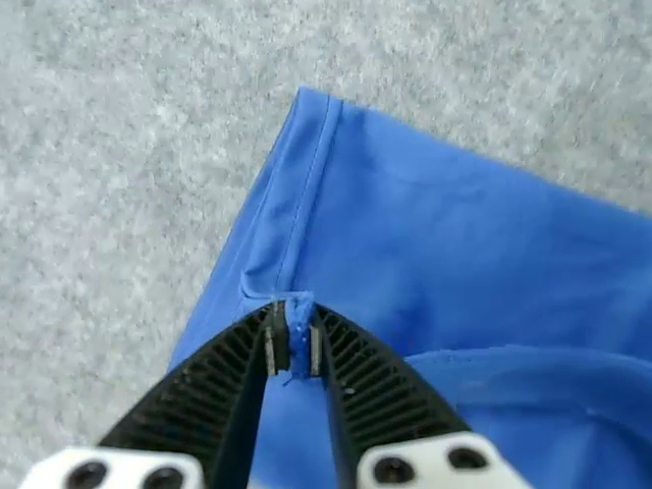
Query: In the actual world, the spot at 61,259 is how far from the spot at 292,327?
A. 5 in
B. 10 in
C. 15 in
D. 7 in
Result: A.
Query: The spot at 292,327 — depth?
A. 5 in
B. 9 in
Result: A.
Query: I want to know how far the spot at 431,34 is from the camera.
A. 4 in
B. 13 in
C. 2 in
D. 8 in
Result: D.
